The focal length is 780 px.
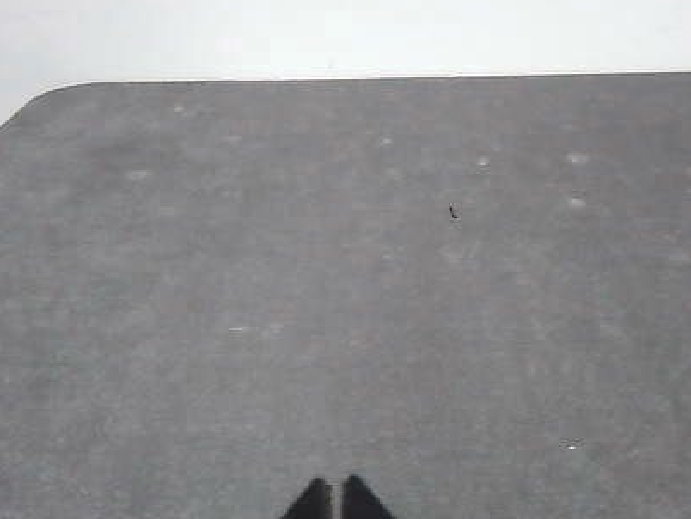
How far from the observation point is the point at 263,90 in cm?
69.7

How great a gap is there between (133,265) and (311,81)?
344 mm

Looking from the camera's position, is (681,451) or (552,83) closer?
(681,451)

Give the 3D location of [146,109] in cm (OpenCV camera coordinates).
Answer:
(-16.6, -12.5, 66.2)

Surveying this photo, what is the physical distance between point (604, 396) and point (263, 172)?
0.292 meters

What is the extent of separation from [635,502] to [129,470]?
183 mm

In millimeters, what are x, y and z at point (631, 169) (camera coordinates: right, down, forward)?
(190, -60, 529)

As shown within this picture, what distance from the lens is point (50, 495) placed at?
10.91 inches

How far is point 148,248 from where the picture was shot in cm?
44.1

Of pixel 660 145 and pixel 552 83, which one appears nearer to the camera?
pixel 660 145

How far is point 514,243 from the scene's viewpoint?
441 millimetres

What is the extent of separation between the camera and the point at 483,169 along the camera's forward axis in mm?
534

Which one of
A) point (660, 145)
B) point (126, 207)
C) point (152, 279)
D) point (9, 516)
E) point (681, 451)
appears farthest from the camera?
point (660, 145)

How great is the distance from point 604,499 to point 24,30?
2.056ft

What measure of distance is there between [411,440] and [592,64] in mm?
516

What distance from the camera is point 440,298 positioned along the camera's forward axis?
391mm

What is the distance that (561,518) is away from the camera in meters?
0.265

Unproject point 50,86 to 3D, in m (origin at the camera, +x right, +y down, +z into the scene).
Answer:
(-0.267, -0.156, 0.719)

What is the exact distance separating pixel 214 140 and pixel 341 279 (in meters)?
0.229

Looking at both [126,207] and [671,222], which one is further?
[126,207]

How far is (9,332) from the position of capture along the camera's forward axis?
1.211ft

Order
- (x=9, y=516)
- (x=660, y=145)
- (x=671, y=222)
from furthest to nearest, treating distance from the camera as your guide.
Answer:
1. (x=660, y=145)
2. (x=671, y=222)
3. (x=9, y=516)

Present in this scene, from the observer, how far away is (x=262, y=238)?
452mm
